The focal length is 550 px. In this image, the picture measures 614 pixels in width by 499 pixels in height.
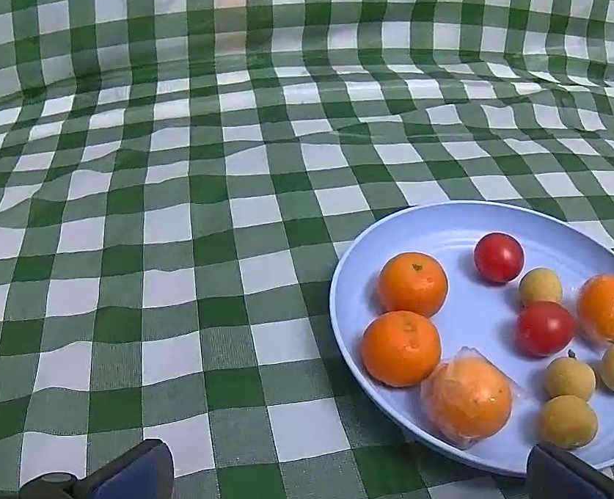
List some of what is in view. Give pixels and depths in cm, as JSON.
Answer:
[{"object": "checked cloth", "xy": [147, 263], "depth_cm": 33.6}, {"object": "light blue plate", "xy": [448, 234], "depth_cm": 34.2}]

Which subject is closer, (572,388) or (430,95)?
(572,388)

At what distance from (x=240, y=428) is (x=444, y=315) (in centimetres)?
13.0

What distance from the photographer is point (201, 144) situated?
0.442 m

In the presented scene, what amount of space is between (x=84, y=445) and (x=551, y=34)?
0.660 m

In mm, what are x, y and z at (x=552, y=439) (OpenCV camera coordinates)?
(112, 86, 221)

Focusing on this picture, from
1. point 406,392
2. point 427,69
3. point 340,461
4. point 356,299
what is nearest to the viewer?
point 340,461

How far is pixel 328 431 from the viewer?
23.9cm

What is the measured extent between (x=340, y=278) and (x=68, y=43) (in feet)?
1.357

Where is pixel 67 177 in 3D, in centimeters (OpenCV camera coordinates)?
(-18.8, -5.9, 39.7)

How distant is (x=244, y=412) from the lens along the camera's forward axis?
0.247 meters

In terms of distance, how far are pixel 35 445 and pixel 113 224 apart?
0.573 ft

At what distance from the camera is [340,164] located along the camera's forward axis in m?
0.420

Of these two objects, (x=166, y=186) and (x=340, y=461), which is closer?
(x=340, y=461)

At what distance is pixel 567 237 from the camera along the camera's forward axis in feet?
1.076

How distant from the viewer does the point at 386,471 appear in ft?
0.726

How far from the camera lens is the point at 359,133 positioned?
448 millimetres

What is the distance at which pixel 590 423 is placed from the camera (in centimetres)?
21.8
